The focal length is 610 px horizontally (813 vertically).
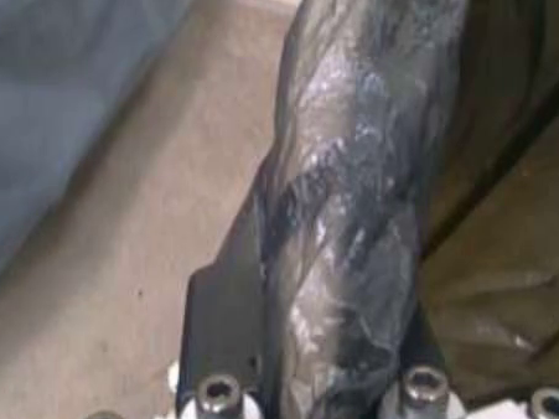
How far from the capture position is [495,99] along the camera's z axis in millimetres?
204

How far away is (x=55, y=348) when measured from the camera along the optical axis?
0.620m

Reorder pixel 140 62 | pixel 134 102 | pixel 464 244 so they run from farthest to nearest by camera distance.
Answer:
pixel 134 102, pixel 140 62, pixel 464 244

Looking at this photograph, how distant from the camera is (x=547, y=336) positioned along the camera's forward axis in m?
0.232

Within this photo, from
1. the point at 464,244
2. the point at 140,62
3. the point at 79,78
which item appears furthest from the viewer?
the point at 140,62

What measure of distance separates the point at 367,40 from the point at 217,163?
2.288 feet

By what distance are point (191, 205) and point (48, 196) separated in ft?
0.715

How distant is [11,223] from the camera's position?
1.729 ft

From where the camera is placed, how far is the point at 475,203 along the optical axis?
225 millimetres

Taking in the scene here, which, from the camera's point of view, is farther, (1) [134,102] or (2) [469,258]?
(1) [134,102]

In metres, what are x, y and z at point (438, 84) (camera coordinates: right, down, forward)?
(0.032, -0.019, 0.126)

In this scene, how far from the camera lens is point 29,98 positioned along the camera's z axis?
0.529m

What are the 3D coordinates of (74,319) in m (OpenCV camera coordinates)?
(-0.222, 0.090, 0.644)

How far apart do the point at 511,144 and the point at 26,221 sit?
45.7 cm

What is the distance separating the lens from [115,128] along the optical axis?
2.757 ft

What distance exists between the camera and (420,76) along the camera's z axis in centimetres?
12.4

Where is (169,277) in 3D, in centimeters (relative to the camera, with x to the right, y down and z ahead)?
(-12.6, 5.9, 68.9)

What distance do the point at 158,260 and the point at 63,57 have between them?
0.693 feet

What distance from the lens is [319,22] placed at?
0.129 metres

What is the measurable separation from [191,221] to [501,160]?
1.829 ft

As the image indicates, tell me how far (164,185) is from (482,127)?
1.994 feet

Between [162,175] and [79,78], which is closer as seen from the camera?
[79,78]
